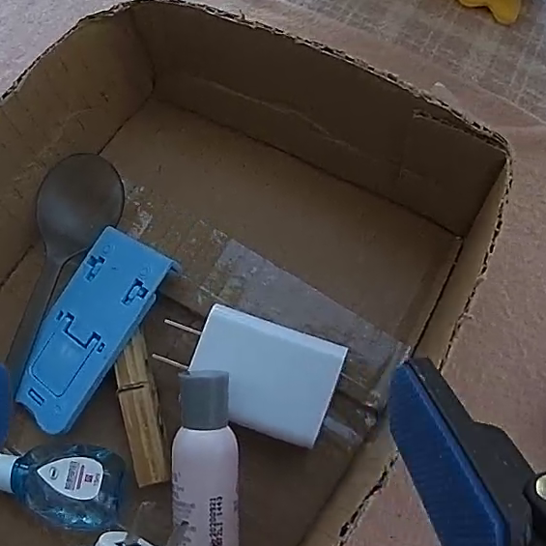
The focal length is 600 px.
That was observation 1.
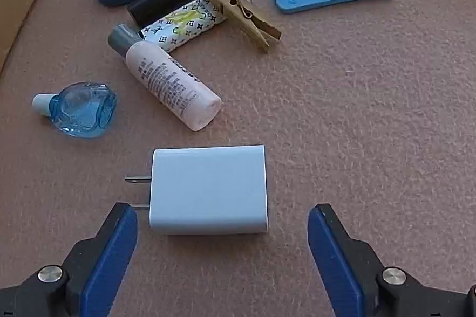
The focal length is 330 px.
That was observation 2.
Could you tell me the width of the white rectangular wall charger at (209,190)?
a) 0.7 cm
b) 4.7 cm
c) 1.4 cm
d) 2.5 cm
b)

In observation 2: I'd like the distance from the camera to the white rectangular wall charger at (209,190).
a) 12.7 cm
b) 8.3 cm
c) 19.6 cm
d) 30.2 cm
a)

